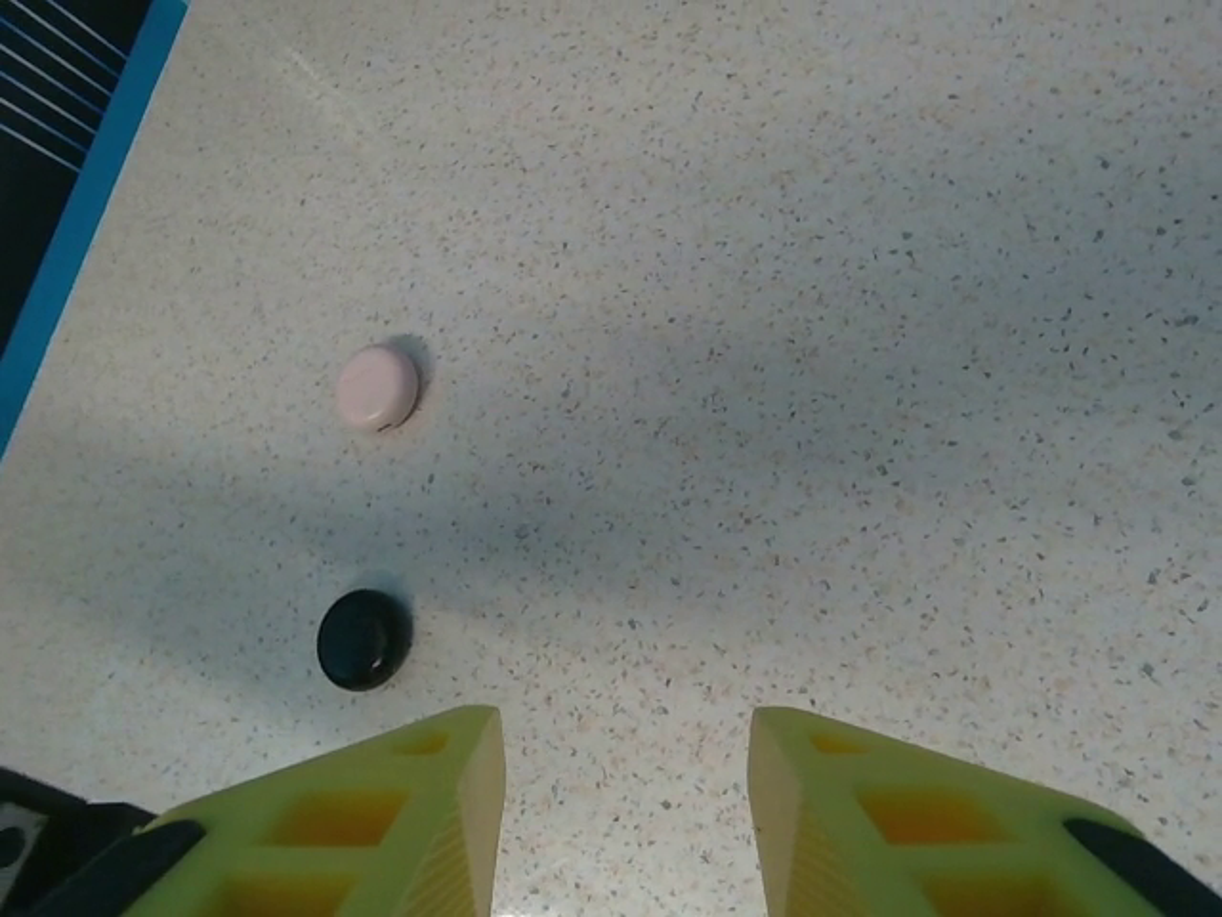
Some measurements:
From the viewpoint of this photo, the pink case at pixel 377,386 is 39.7 centimeters away.
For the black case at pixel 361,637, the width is 4.6 centimeters.
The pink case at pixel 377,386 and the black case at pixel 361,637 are 13.0 centimeters apart.
